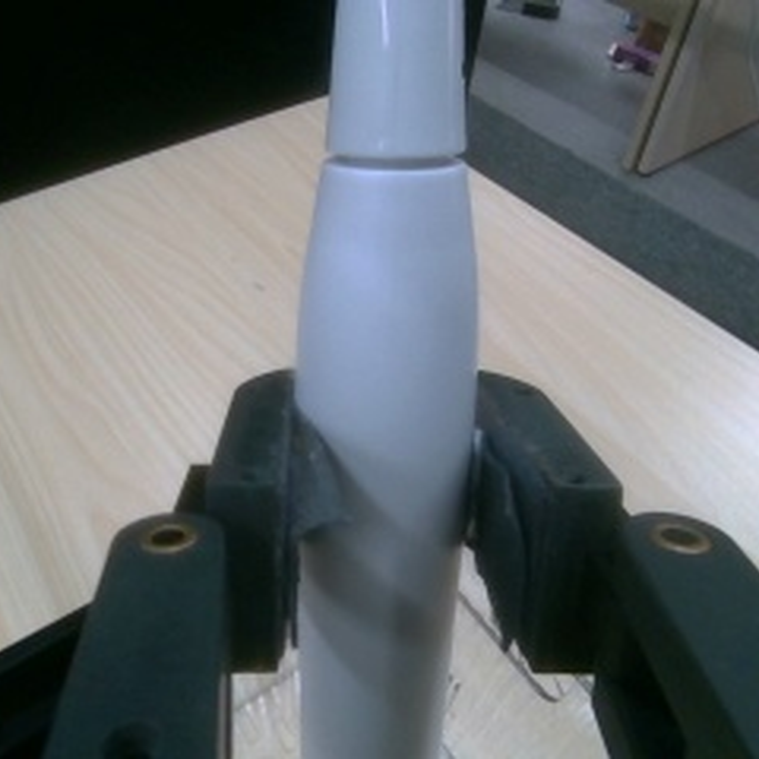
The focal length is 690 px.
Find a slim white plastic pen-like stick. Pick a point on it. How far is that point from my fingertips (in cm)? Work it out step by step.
Where the fingertips would meet: at (372, 419), depth: about 11.2 cm
Slim white plastic pen-like stick: at (387, 352), depth: about 8.4 cm
Ahead = object depth - fingertip depth = 8.4 - 11.2 = -2.8 cm
Right of the fingertips: about 0.0 cm
Down from the fingertips: about -1.0 cm
Straight-line distance = sqrt(ahead^2 + right^2 + down^2) = sqrt((-2.8)^2 + 0.0^2 + (-1.0)^2) = 3.0 cm
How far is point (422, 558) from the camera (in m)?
0.093
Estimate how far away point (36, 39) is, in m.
0.524
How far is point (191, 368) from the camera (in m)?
0.393
